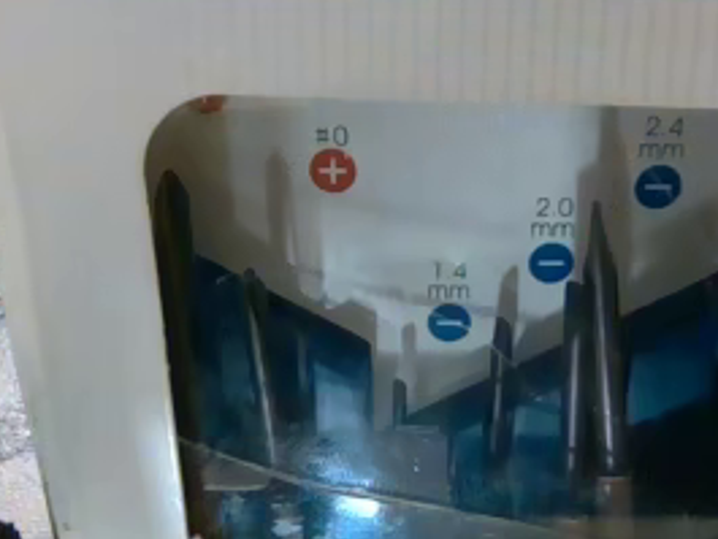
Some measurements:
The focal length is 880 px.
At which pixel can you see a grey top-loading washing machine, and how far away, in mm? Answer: can't see any grey top-loading washing machine
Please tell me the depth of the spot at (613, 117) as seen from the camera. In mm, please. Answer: 74
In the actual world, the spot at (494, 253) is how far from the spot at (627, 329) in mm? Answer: 14
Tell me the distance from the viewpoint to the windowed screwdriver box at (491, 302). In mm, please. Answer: 82
